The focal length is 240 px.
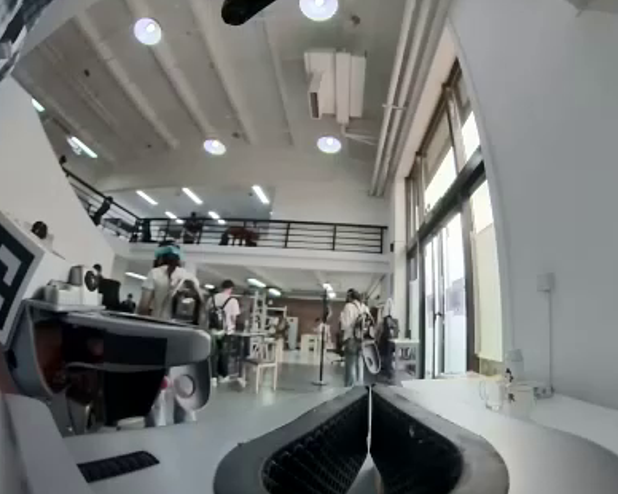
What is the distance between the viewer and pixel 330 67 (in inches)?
147.90

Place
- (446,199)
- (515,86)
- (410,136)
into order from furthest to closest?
(410,136) > (446,199) > (515,86)

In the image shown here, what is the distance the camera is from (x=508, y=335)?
998 millimetres

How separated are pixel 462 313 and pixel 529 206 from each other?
65.39 inches

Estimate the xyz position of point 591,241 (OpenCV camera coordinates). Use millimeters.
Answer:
(1074, -51, 531)

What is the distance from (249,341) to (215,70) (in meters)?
5.07

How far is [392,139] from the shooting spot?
4.51 meters

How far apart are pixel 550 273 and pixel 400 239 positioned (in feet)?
14.02

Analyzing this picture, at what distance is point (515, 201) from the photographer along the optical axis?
3.528ft

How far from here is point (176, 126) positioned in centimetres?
579.4

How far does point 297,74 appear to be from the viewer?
13.450ft

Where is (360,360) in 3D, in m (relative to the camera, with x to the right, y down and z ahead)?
(0.701, 1.657, 3.196)

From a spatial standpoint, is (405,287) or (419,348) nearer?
(419,348)

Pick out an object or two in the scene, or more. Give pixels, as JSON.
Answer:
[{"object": "cups", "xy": [513, 386]}]

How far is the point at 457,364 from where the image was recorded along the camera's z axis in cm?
216.7

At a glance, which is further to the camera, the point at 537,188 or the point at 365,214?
the point at 365,214

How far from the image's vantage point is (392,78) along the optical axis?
333.7 cm

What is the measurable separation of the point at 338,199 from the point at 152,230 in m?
5.38
